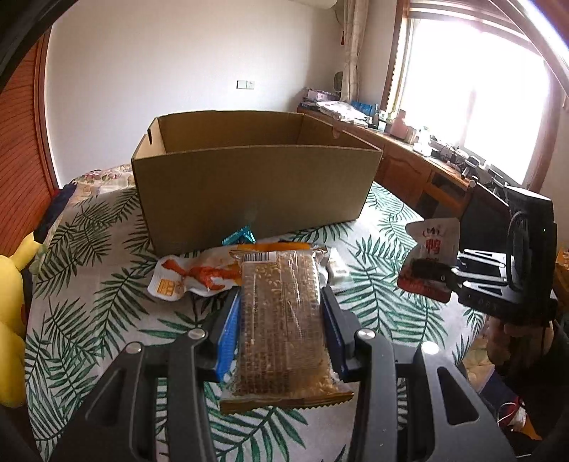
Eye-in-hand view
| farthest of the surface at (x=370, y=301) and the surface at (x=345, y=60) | the surface at (x=345, y=60) |
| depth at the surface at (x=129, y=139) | 1.41 m |
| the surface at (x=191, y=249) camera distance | 0.24 m |
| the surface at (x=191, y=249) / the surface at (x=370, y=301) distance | 0.21 m |
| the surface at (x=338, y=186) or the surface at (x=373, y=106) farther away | the surface at (x=373, y=106) |
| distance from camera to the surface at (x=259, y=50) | 1.44 m |
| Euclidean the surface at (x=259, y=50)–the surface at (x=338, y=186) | 2.01 m |
